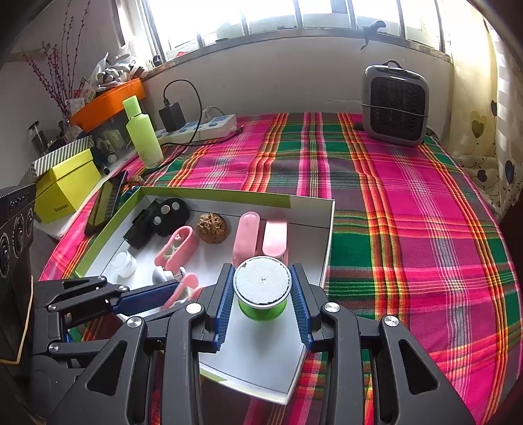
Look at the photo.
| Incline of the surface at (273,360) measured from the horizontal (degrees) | 1 |
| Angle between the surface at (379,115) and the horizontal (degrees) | 84 |
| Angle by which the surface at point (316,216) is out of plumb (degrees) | 2 |
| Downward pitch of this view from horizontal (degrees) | 43 |
